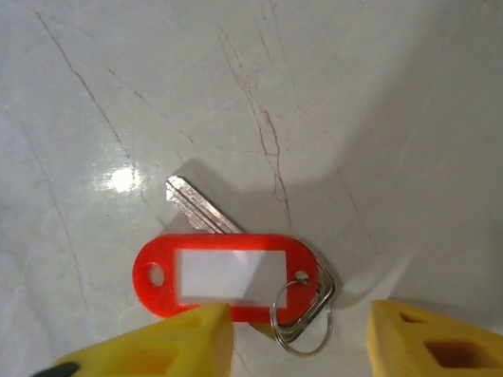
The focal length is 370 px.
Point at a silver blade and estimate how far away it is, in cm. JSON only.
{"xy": [197, 203], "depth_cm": 10.1}
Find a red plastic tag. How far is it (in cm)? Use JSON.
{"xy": [223, 276], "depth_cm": 9.9}
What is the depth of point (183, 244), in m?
0.10
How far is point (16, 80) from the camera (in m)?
0.11
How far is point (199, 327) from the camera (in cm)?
7.8
